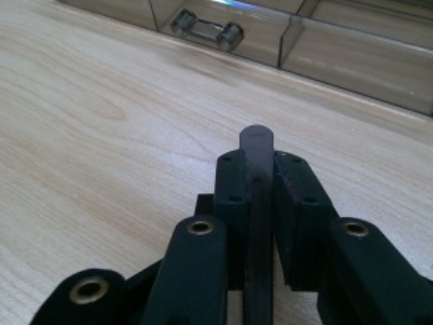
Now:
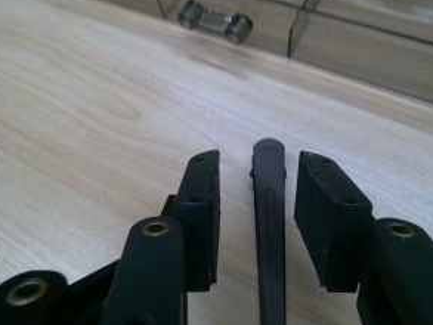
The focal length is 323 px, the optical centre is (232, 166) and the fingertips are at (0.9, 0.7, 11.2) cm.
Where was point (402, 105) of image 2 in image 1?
[392, 115]
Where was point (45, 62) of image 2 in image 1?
[32, 65]
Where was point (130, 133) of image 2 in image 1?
[113, 133]
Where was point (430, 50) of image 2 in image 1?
[419, 52]
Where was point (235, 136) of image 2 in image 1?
[223, 138]
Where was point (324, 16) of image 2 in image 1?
[318, 22]
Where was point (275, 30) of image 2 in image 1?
[265, 45]
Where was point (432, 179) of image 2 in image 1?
[425, 183]
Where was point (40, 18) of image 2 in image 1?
[33, 27]
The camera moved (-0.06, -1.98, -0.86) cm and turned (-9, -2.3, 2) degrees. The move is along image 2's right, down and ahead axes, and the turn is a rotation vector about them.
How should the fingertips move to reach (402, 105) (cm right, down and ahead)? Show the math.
In image 1: (392, 115)
Lens distortion: small
Corrected for the turn = (392, 115) rotated by (9, 2.3, -2) degrees = (412, 53)
Disparity in y = 53 − 105 = -52 px
Pixels from centre = 53 − 166 = -113 px
Depth = (focal length × move down − pixels from centre × move ahead) / disparity = (323 × (-1.98) − (-113) × (-0.86)) / (-52) = (-639.54 − 97.18) / (-52) = -736.72 / (-52) = 14.2 cm
Right of the camera = (x − centre x) × depth / focal length = (402 − 232) × 14.2 / 323 = 7.5 cm
Down from the camera = (y − centre y) × depth / focal length = (105 − 166) × 14.2 / 323 = -2.7 cm
Offset = (right, down, depth) − fingertips = (7.5, -2.7, 14.2) − (0.9, 0.7, 11.2) = (6.6, -3.4, 3.0) cm
If I closed now, would that point be between the fingertips? no
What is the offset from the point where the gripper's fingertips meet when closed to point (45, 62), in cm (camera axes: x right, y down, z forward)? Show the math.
In image 1: (32, 65)
Lens distortion: small
Corrected for the turn = (32, 65) rotated by (9, 2.3, -2) degrees = (33, 17)
Disparity in y = 17 − 62 = -45 px
Pixels from centre = 17 − 166 = -149 px
Depth = (focal length × move down − pixels from centre × move ahead) / disparity = (323 × (-1.98) − (-149) × (-0.86)) / (-45) = (-639.54 − 128.14) / (-45) = -767.68 / (-45) = 17.1 cm
Right of the camera ≈ -10.1 cm
Down from the camera ≈ -5.6 cm
Offset = (right, down, depth) − fingertips = (-10.1, -5.6, 17.1) − (0.9, 0.7, 11.2) = (-11.0, -6.3, 5.9) cm
If I closed now, would that point be between the fingertips? no
